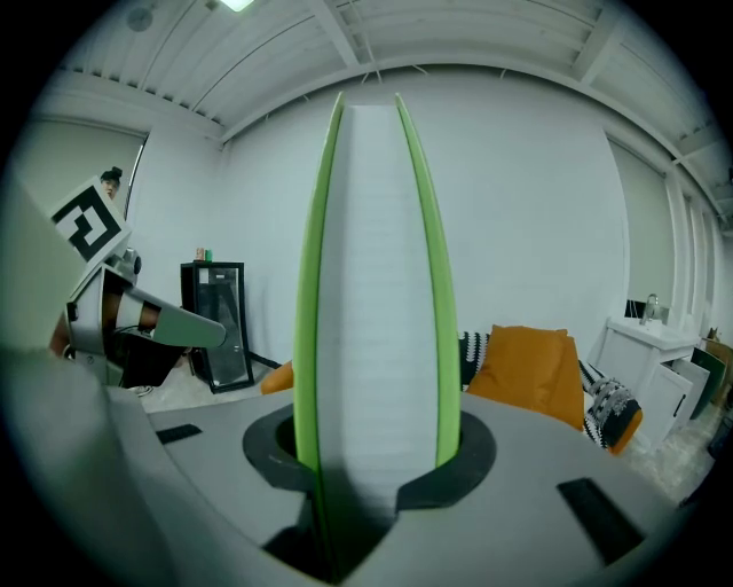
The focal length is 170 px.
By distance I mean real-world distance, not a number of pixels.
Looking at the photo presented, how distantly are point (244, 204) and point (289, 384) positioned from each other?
1.900 m

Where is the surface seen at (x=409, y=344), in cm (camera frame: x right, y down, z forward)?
(1.5, 1.9, 6.3)

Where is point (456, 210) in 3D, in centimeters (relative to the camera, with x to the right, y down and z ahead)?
(54.5, -52.6, 95.6)

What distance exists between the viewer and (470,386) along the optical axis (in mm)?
712

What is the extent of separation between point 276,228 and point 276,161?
746 mm

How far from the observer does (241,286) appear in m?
1.196

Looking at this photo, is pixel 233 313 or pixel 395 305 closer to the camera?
pixel 395 305

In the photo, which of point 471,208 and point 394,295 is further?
point 471,208

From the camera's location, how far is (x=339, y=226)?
7.1cm

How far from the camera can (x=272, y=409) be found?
6.2 centimetres

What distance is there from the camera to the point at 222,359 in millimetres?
1139

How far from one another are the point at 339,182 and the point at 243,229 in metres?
2.077

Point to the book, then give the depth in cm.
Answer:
(377, 287), 6.8 cm

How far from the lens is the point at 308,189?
1254 millimetres

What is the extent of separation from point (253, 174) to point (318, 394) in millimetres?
2305

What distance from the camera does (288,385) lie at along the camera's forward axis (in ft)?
2.230

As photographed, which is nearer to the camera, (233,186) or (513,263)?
(513,263)

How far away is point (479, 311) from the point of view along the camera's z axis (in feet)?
3.097
